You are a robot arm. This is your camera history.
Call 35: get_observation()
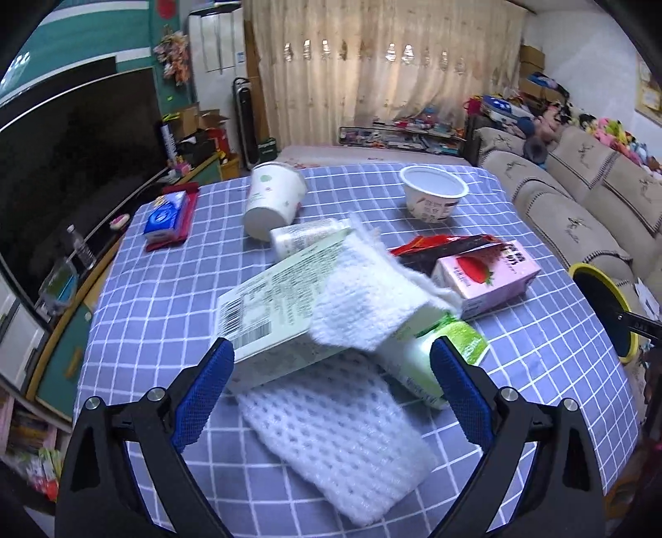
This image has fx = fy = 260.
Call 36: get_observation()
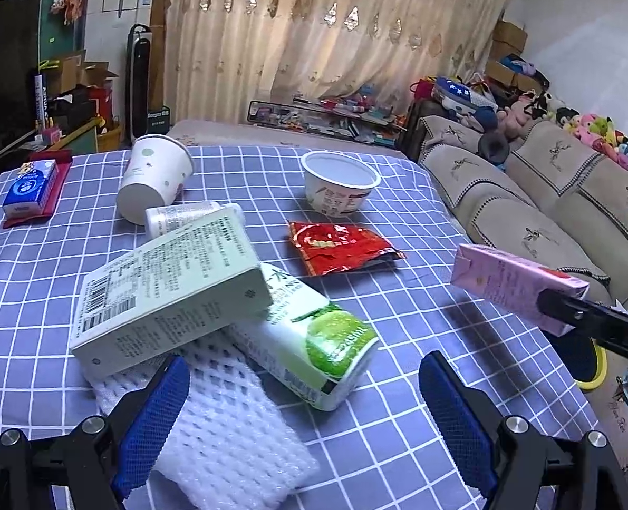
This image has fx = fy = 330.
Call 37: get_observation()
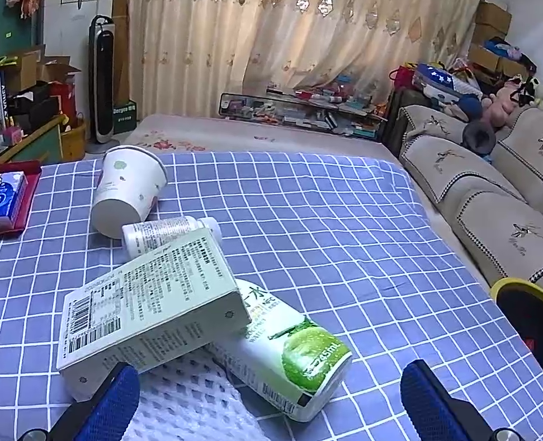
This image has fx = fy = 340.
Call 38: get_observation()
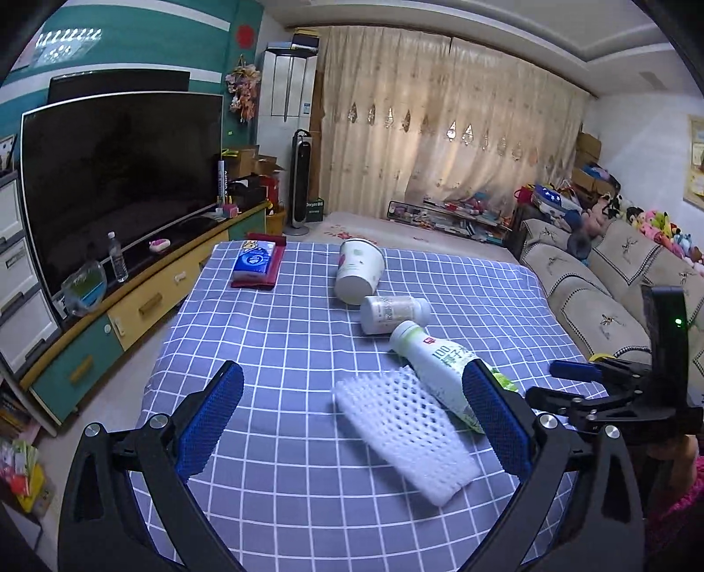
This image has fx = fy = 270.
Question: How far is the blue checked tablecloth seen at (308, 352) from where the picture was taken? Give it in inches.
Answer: 11.7 inches.

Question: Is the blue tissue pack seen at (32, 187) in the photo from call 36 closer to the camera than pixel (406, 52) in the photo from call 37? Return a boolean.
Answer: True

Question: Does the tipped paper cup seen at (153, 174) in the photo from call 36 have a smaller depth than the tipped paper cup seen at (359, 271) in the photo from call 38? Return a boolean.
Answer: True

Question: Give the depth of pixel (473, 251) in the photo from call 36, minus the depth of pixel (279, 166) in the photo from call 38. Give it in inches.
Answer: -77.2 inches.

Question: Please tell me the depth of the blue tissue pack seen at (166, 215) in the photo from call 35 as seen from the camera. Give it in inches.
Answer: 11.4 inches.

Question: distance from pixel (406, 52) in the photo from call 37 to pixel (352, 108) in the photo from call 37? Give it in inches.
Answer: 31.2 inches.

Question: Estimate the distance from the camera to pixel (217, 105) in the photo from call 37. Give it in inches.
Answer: 106.6 inches.

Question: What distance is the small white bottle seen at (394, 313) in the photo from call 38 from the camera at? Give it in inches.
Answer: 12.4 inches.

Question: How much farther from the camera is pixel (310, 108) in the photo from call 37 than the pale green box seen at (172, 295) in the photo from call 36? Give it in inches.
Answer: 93.7 inches.

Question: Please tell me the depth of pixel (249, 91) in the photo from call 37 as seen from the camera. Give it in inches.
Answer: 106.1 inches.

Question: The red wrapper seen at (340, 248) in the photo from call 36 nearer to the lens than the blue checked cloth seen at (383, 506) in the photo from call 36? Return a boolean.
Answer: False

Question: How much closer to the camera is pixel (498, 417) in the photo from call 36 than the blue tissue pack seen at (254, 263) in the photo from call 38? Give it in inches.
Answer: 12.6 inches.

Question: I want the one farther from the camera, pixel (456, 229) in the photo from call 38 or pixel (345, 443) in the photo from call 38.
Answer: Pixel (456, 229) in the photo from call 38.

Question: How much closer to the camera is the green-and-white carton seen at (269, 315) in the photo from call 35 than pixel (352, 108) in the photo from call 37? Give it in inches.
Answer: 93.4 inches.

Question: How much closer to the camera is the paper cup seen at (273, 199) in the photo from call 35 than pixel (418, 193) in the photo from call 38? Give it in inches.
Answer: 96.3 inches.

